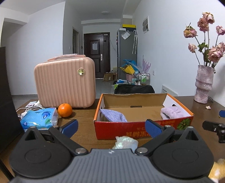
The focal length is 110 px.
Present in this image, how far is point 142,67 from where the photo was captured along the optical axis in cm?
246.4

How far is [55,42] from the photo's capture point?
2193mm

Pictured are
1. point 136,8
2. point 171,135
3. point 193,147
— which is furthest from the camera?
point 136,8

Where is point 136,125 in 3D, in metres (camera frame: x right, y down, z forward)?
(0.067, 0.085, 0.275)

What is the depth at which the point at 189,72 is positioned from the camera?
0.869 metres

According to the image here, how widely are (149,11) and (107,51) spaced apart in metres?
3.069

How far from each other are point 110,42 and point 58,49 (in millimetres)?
2677

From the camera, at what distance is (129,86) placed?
1294mm

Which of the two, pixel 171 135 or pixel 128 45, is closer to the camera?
pixel 171 135

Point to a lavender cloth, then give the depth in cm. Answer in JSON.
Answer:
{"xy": [113, 115], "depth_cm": 34.2}

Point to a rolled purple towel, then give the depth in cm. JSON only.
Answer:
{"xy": [171, 113], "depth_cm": 33.6}

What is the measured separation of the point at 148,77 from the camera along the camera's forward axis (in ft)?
6.579

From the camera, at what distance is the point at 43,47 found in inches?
86.19

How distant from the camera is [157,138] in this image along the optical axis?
7.4 centimetres

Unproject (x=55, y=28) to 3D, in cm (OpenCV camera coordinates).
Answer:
(-147.6, -170.8, 205.9)

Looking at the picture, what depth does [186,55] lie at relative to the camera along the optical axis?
0.867 meters

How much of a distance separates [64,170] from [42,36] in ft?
10.542

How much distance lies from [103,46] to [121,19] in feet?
4.846

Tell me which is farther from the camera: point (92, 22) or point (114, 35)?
point (114, 35)
